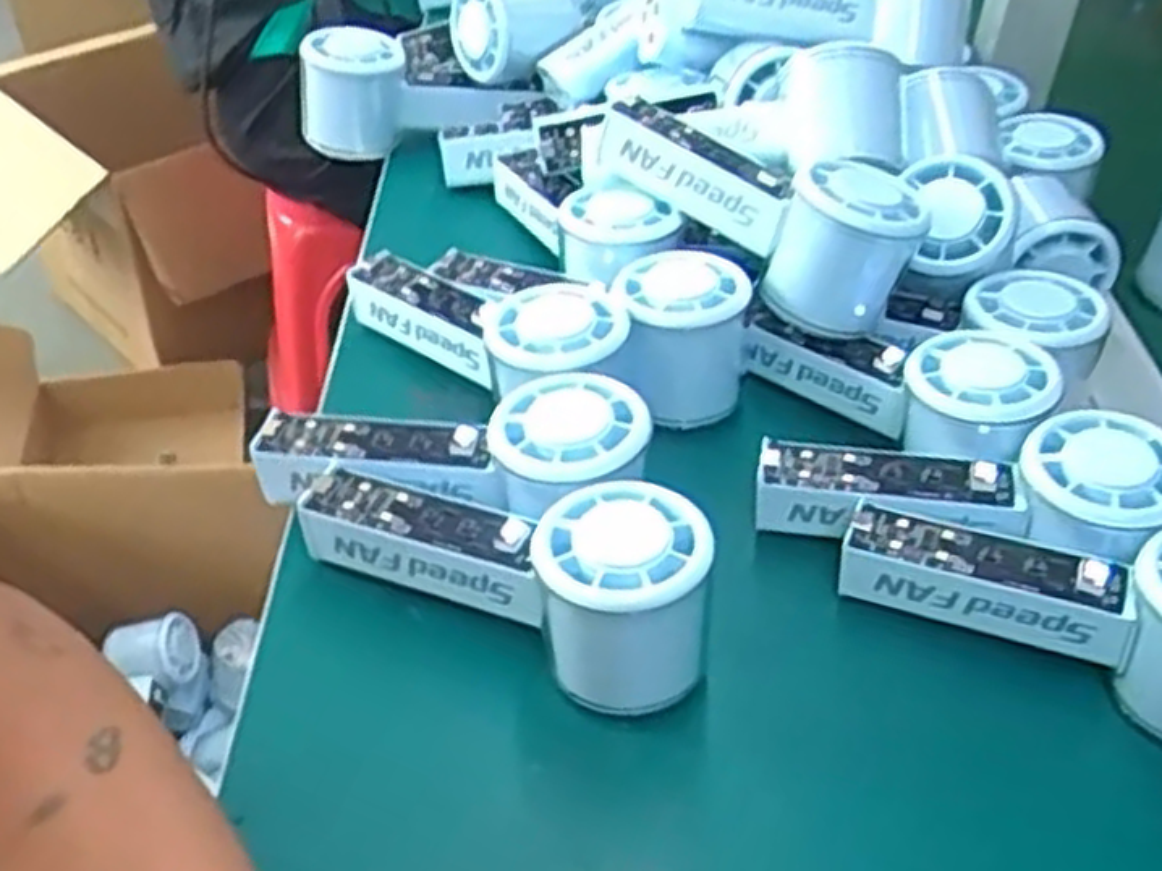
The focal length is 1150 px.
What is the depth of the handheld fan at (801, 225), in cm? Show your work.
Endpoints: (603, 127), (901, 276)
Actual span ≈ 14.6 cm
Span in the image = √((901 - 603)² + (276 - 127)²) = 333 px
Depth = focal length × actual span / span in the image = 1150 × 14.6 / 333 = 50.4 cm
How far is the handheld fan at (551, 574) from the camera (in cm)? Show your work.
Endpoints: (302, 535), (716, 554)
Actual span ≈ 14.4 cm
Span in the image = √((716 - 302)² + (554 - 535)²) = 414 px
Depth = focal length × actual span / span in the image = 1150 × 14.4 / 414 = 40.0 cm
